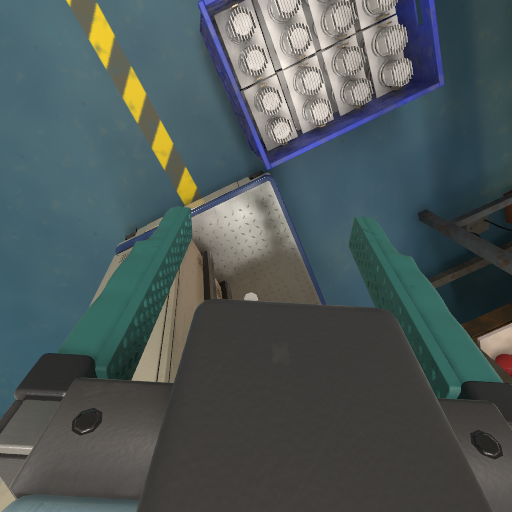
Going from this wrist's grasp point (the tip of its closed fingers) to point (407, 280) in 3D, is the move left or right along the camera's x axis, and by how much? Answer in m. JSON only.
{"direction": "right", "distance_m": 0.045}

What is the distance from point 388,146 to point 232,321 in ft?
4.557

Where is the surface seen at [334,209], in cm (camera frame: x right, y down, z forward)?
(32.2, -19.1, 134.7)

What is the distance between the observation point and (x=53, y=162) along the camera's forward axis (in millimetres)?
1104

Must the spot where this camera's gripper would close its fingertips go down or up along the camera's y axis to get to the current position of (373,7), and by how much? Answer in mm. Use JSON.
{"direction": "up", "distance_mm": 608}

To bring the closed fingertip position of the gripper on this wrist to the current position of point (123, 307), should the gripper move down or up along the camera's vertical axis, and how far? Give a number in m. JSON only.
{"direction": "down", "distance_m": 0.030}

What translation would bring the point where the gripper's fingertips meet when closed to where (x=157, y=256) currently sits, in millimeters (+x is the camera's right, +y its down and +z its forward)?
(-44, 15, -46)

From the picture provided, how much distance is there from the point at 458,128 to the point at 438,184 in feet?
0.721

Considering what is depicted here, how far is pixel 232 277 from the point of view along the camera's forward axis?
122.9 cm

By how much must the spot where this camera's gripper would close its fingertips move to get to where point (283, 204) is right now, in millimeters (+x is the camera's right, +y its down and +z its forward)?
(87, -162, 964)

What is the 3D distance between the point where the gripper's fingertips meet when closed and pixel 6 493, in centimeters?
54.4

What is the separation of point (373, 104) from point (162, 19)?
0.674 meters

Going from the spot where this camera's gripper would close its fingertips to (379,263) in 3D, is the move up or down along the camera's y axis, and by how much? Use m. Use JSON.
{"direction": "down", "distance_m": 0.018}

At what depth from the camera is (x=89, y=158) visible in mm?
1116

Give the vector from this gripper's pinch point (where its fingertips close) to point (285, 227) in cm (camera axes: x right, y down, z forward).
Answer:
(9.7, -8.7, 100.3)

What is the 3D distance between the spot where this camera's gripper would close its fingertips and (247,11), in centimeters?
82.0

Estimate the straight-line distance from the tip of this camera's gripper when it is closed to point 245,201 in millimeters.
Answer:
953

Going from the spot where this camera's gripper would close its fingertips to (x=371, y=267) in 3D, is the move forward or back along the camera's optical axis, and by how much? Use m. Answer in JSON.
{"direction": "back", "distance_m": 0.035}

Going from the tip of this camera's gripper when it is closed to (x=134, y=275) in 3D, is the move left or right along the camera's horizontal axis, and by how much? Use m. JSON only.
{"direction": "left", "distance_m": 0.048}

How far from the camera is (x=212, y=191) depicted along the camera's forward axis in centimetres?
123.3
